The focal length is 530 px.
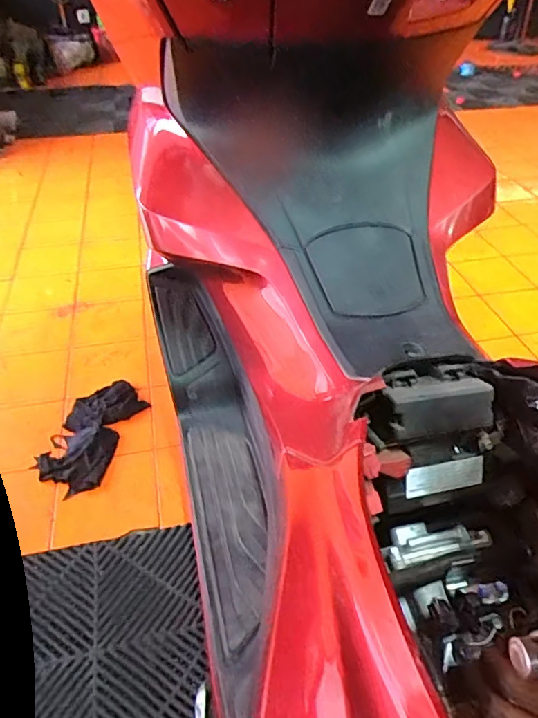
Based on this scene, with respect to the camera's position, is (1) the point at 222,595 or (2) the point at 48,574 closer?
(1) the point at 222,595

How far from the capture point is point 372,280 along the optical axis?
59.1 centimetres

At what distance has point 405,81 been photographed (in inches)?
25.24

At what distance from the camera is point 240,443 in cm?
81.1

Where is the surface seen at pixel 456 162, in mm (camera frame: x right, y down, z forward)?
(244, -256, 688)

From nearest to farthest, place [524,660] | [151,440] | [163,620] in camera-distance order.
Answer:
[524,660] < [163,620] < [151,440]

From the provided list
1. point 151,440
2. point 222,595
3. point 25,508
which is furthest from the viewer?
point 151,440

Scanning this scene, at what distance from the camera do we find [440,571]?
459 mm

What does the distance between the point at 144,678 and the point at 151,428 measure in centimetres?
53.0

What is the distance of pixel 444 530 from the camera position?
1.642ft

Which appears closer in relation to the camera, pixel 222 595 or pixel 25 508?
pixel 222 595

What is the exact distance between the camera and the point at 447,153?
0.68m

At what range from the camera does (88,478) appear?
1.09 m

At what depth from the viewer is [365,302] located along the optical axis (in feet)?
1.87

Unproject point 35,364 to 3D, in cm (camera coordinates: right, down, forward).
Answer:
(-62.8, 1.6, 142.0)

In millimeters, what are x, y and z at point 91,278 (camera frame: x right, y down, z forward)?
(-588, -267, 1748)

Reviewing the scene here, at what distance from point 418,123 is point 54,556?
939mm

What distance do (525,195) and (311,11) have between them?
2169mm

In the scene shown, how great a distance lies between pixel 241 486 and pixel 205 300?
313 millimetres

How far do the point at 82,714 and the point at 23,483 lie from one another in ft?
1.56

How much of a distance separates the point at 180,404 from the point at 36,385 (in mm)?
718

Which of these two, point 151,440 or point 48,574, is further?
point 151,440

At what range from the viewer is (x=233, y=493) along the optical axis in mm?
738
